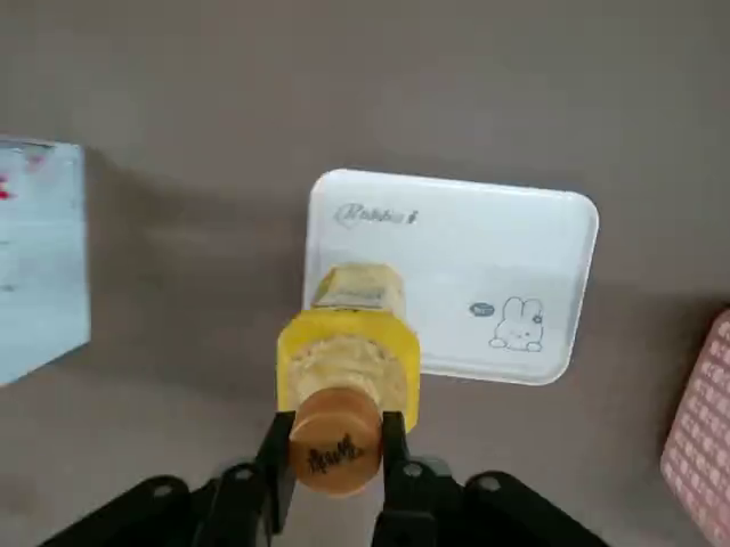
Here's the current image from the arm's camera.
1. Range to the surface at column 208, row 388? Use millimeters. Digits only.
549
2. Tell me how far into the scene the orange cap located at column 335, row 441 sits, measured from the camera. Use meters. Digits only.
0.132
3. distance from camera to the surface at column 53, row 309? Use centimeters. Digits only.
48.0
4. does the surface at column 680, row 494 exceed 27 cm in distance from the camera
yes
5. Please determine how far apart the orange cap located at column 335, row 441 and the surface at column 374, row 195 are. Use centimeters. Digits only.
37.1
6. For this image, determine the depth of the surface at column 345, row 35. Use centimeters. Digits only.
44.3
